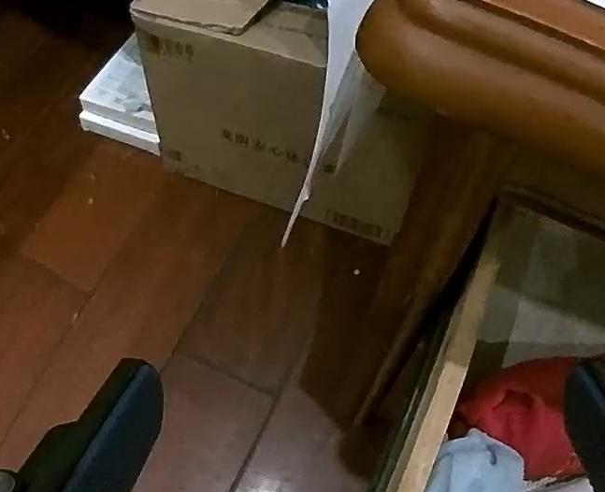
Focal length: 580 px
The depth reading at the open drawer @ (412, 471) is 21.2 cm.
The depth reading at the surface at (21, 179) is 66.9 cm.
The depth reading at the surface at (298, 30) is 47.1 cm.
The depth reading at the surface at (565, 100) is 11.6 cm.
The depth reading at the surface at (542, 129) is 12.0 cm.
